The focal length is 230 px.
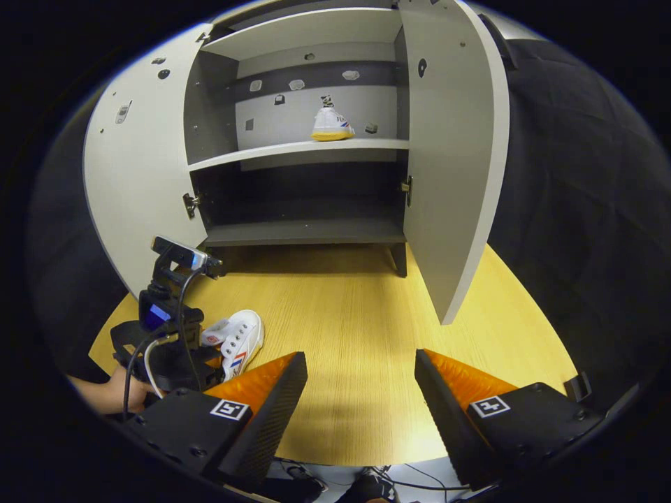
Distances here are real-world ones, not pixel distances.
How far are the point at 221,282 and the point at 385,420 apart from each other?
506mm

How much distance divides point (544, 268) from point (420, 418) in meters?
0.859

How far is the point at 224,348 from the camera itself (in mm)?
274

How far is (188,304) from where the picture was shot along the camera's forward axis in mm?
450

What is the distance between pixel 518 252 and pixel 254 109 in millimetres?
1215

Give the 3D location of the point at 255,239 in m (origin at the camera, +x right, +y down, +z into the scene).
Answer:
(-0.172, -0.028, 0.457)

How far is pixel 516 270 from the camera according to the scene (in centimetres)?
77.8

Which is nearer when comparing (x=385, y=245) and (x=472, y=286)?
(x=472, y=286)

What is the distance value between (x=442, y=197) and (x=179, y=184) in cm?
47.6

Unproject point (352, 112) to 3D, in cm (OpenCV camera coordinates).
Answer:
(3.6, -45.2, 52.4)

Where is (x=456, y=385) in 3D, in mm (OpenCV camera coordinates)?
(58, 76, 80)

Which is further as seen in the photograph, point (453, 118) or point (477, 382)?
point (453, 118)

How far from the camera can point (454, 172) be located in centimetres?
18.5

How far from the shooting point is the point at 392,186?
0.611 meters

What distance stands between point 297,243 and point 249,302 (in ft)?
0.609

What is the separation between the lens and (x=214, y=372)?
226 millimetres

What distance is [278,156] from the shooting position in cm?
62.5

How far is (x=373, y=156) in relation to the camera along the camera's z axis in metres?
0.603

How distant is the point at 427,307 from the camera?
1.345 ft

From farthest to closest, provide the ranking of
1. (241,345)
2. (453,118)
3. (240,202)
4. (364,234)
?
1. (240,202)
2. (364,234)
3. (241,345)
4. (453,118)

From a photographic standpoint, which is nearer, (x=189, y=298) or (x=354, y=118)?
(x=189, y=298)

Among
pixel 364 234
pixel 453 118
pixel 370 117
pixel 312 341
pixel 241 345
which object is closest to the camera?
pixel 453 118

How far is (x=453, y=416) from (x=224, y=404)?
96 millimetres
